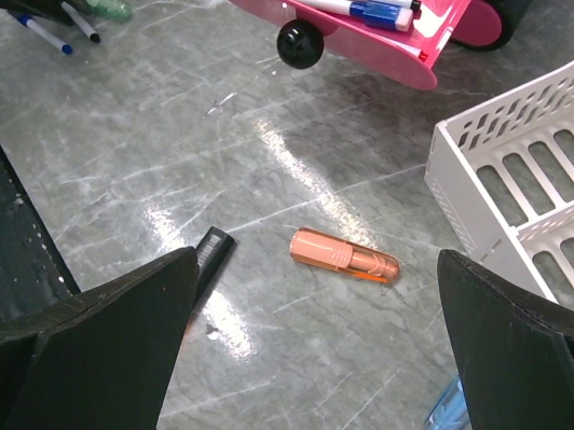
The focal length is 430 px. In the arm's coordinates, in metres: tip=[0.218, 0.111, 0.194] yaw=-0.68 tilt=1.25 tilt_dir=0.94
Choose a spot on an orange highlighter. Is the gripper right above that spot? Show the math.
Orange highlighter: pixel (317, 249)
Going straight down, the gripper lands at: (356, 319)
Error right in the image ≈ -0.029 m
Error up in the image ≈ 0.051 m
Image right, in the arm's axes = (cos(yaw), sin(yaw)) = (cos(-0.68), sin(-0.68)) = (0.778, -0.629)
Image up, in the arm's axes = (-sin(yaw), cos(yaw)) = (0.629, 0.778)
Move = error right * image right + error up * image up = -0.029 * (0.778, -0.629) + 0.051 * (0.629, 0.778) = (0.010, 0.058) m
Target = tip + move = (0.218, 0.111) + (0.010, 0.058) = (0.228, 0.169) m
Length of the move = sqrt(0.010^2 + 0.058^2) = 0.059 m
Lined up (within 0.02 m)? 0.059 >= 0.02, so no
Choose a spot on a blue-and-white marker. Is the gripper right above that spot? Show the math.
Blue-and-white marker: pixel (382, 15)
Going straight down, the gripper lands at: (356, 319)
Error right in the image ≈ 0.028 m
Error up in the image ≈ 0.173 m
Image right, in the arm's axes = (cos(yaw), sin(yaw)) = (cos(-0.68), sin(-0.68)) = (0.778, -0.629)
Image up, in the arm's axes = (-sin(yaw), cos(yaw)) = (0.629, 0.778)
Move = error right * image right + error up * image up = 0.028 * (0.778, -0.629) + 0.173 * (0.629, 0.778) = (0.131, 0.117) m
Target = tip + move = (0.218, 0.111) + (0.131, 0.117) = (0.349, 0.228) m
Length of the move = sqrt(0.131^2 + 0.117^2) = 0.176 m
Lined up (within 0.02 m)? 0.176 >= 0.02, so no
